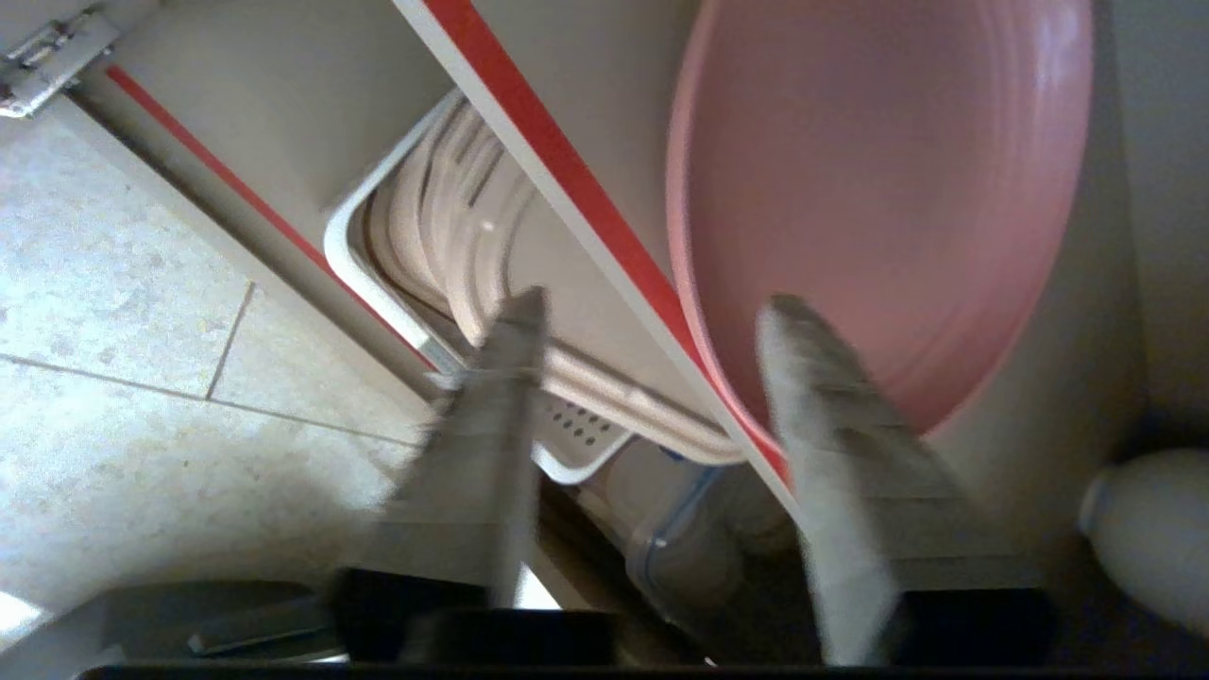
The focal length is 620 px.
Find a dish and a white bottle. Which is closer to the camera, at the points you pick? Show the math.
Dish: pixel (878, 189), depth: about 21.5 cm
White bottle: pixel (1147, 539), depth: about 37.5 cm
Compare the depths: 21.5 < 37.5
Closer: dish
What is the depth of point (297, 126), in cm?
47.7
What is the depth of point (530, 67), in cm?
14.3
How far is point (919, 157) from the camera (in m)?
0.221
